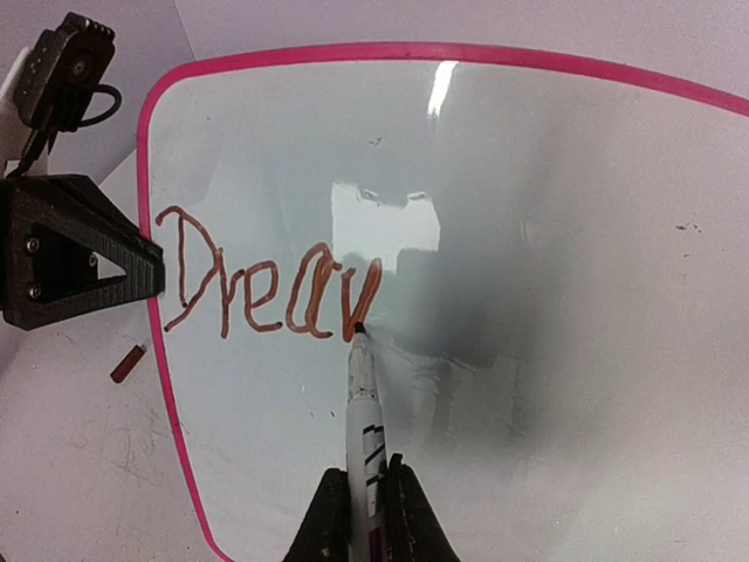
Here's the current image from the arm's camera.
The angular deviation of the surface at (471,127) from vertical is 35°.
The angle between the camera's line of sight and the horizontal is 53°.
